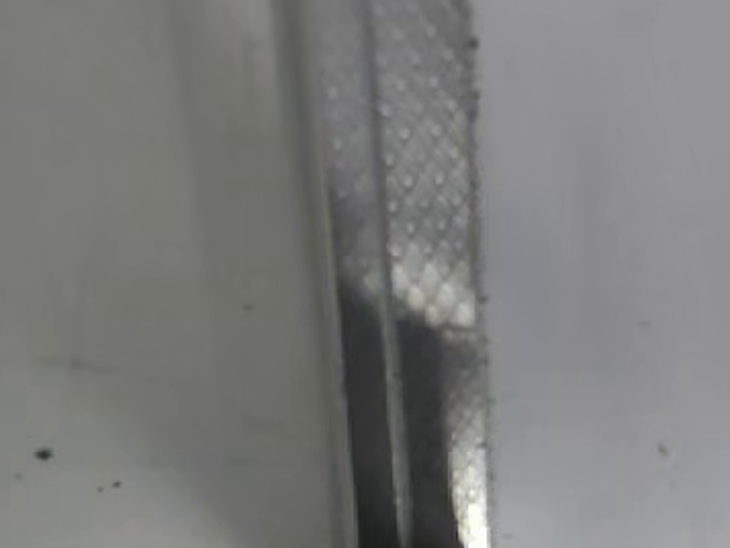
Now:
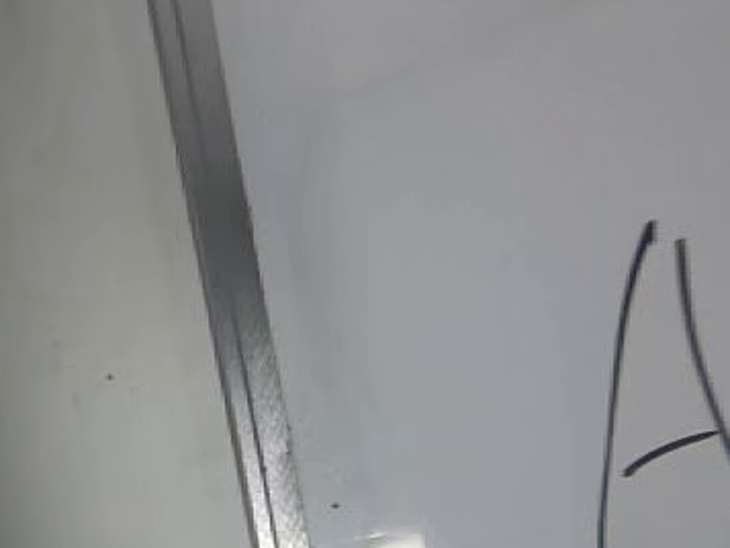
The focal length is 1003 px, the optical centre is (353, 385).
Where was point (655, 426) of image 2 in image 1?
out of view
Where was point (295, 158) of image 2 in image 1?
out of view
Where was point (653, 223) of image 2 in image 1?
out of view
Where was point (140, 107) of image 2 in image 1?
out of view
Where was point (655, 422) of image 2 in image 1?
out of view
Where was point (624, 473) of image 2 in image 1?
out of view
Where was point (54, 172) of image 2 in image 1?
out of view
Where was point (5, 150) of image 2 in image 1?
out of view
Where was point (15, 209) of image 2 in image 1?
out of view
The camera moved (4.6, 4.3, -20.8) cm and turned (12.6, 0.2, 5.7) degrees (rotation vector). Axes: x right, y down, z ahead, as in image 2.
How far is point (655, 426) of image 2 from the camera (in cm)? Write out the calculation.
Match in image 1: out of view, so can't triangulate
Depth: about 34.3 cm
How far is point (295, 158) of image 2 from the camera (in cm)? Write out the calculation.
Match in image 1: out of view, so can't triangulate
Depth: about 31.8 cm
